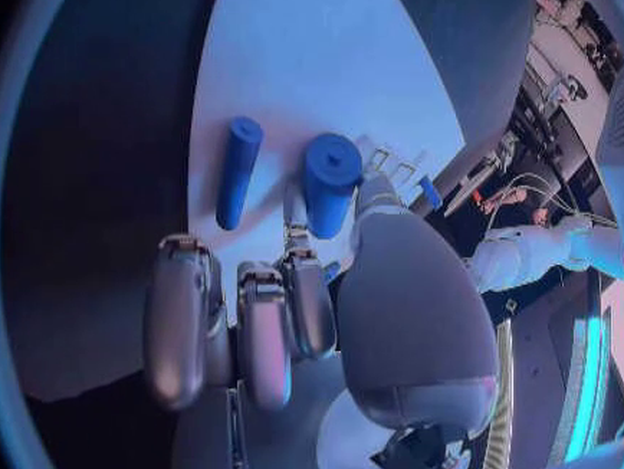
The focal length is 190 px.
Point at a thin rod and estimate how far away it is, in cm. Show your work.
Position in the image: (237, 173)
Endpoints: (227, 231), (248, 119)
Size in pixels = sqrt((248 - 227)^2 + (231 - 119)^2) = 114 px
Actual size ≈ 4.9 cm
Distance from the camera = focal length * actual size / size in pixels = 190 * 4.9 / 114 = 8.2 cm
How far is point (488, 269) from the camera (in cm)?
33.3
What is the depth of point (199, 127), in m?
0.06
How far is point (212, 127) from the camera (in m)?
0.07
